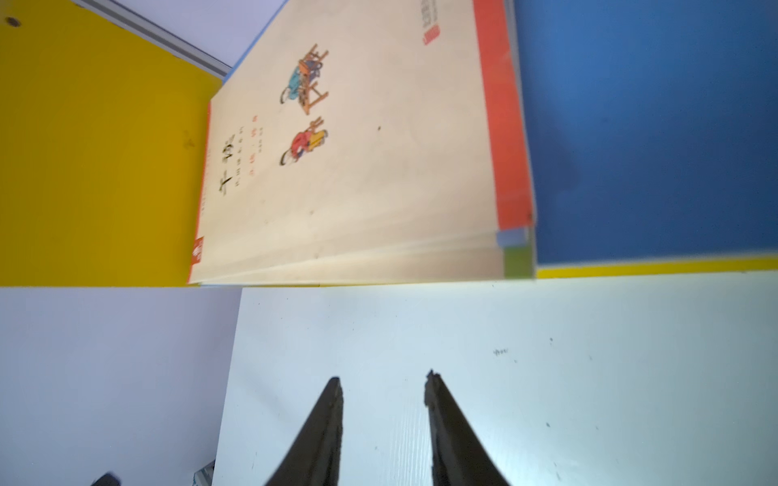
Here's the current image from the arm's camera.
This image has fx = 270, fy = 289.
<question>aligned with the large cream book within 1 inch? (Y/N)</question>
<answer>N</answer>
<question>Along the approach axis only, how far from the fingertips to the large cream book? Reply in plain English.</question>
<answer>Along where the gripper points, the separation between its tips and the large cream book is 1.7 inches.</answer>
